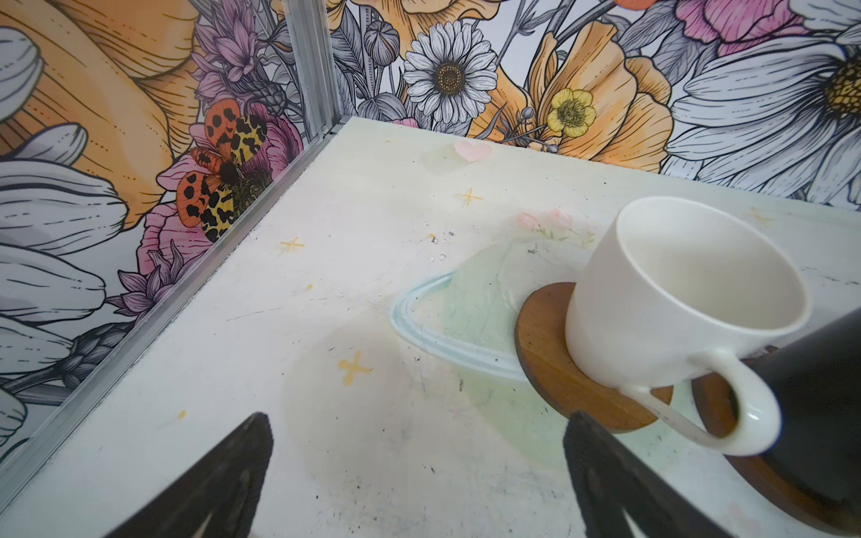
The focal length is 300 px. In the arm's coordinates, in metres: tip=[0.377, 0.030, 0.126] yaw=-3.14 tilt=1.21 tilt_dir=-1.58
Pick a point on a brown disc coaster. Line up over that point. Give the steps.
Brown disc coaster: pixel (563, 385)
Going straight down, the gripper lands at: (411, 492)
Gap right in the picture ≈ 0.105 m
Gap up in the picture ≈ 0.055 m
Picture right, in the arm's axes = (cos(yaw), sin(yaw)) = (cos(-3.14), sin(-3.14)) = (-1.000, -0.002)
Picture up, in the arm's axes = (-sin(yaw), cos(yaw)) = (0.002, -1.000)
Move = gap right × picture right + gap up × picture up = 0.105 × (-1.000, -0.002) + 0.055 × (0.002, -1.000) = (-0.105, -0.055) m
Goal = tip + move = (0.377, 0.030) + (-0.105, -0.055) = (0.272, -0.025) m
Distance to move = √((-0.105)² + (-0.055)²) = 0.119 m
Lined up already (within 0.02 m)? 0.119 ≥ 0.02, so no
